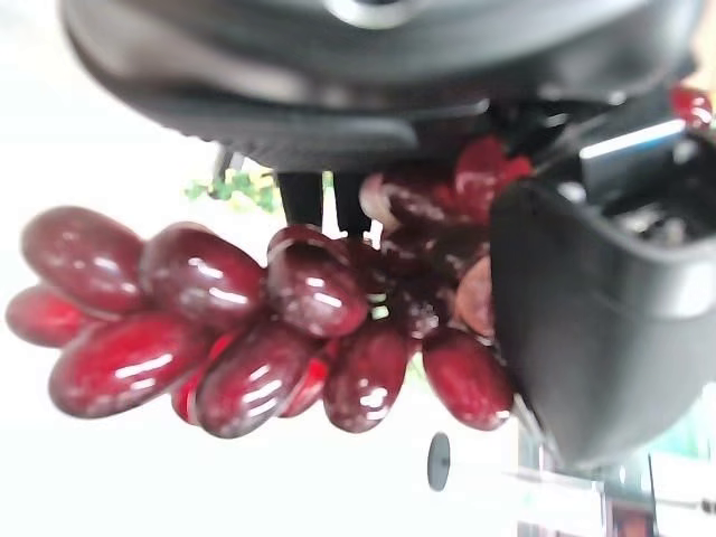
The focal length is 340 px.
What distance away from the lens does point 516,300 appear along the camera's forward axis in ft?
0.22

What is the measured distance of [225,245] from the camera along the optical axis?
7.7 cm

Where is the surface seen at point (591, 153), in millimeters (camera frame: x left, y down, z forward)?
(-32, -19, 51)

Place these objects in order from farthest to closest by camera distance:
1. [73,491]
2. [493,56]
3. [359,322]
[73,491], [359,322], [493,56]

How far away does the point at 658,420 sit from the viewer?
0.198ft

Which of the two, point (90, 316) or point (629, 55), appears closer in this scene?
point (629, 55)

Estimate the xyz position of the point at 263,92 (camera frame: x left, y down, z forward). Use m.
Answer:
(0.016, -0.026, 0.048)

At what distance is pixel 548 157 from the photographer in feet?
0.19

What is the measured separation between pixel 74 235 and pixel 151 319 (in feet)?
0.08

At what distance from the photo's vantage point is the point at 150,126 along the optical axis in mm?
560

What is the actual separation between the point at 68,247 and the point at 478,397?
9.2 centimetres

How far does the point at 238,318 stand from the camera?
0.251ft

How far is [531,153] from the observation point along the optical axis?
0.200 ft

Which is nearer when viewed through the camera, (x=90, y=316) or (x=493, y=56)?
(x=493, y=56)

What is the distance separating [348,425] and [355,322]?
2.4 centimetres

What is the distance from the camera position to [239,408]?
2.65 inches

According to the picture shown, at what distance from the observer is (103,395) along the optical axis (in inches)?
2.59

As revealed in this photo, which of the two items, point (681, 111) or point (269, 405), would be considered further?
point (681, 111)

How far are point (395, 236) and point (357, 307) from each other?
1.19 inches

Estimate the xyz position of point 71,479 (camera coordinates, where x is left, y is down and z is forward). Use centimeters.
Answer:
(40.7, 26.6, 45.1)

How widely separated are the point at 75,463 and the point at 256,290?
0.59 m

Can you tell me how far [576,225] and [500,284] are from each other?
0.076ft

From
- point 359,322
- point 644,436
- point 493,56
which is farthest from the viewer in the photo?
point 359,322
